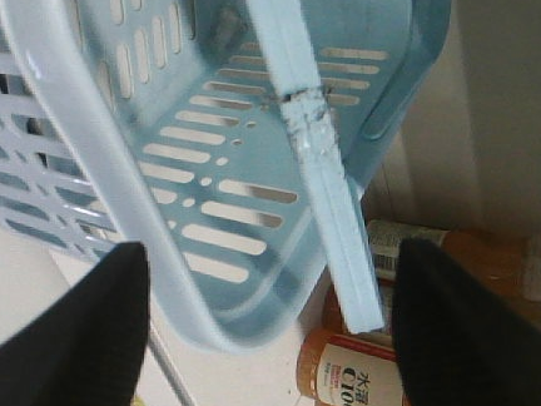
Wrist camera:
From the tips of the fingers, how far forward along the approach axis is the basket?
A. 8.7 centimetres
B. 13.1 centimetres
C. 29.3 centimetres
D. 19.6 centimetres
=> C
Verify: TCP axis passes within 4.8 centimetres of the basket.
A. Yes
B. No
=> B
